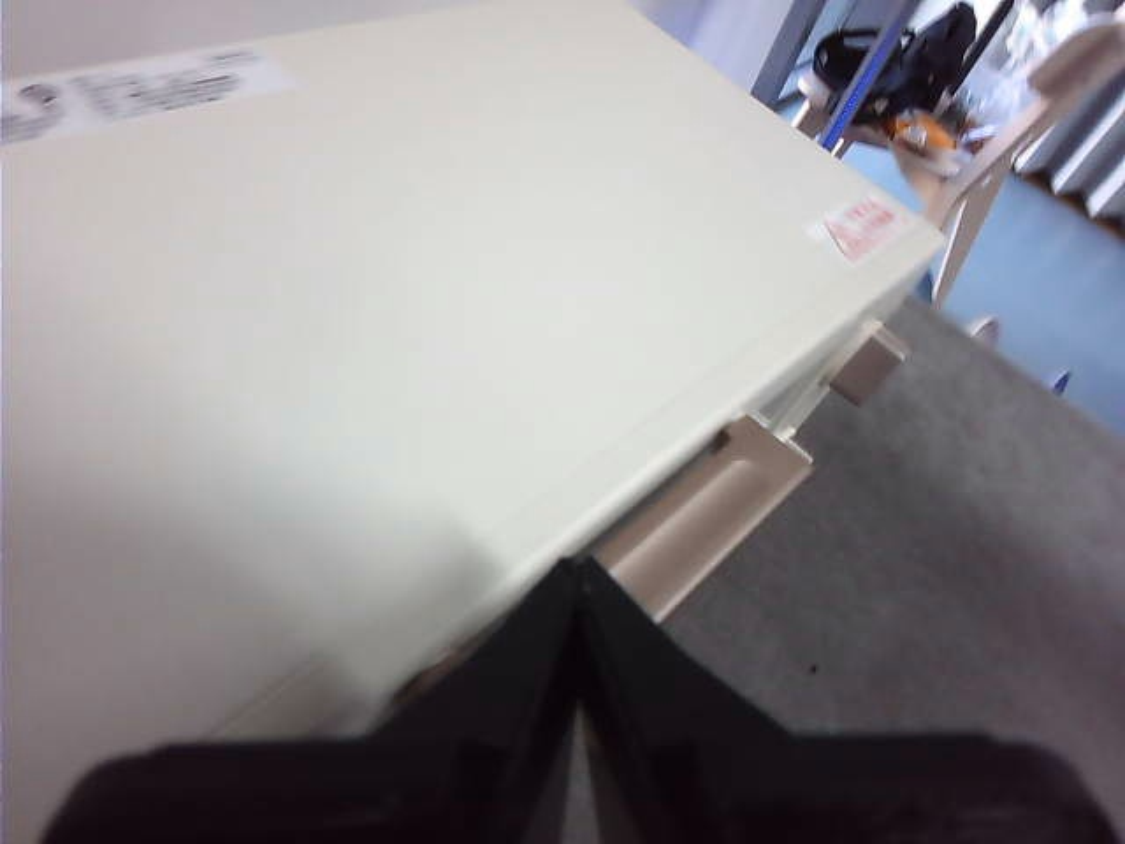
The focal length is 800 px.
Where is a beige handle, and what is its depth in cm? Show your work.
Position in the image: (665, 545)
Edge pixels: (673, 478), (737, 543)
Span in the image = sqrt((737 - 673)^2 + (543 - 478)^2) = 91 px
True span: about 2.5 cm
Depth = focal length * true span / span in the image = 800 * 2.5 / 91 = 22.0 cm
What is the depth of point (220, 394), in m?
0.183
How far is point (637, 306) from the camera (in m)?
0.245
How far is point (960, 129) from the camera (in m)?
1.683
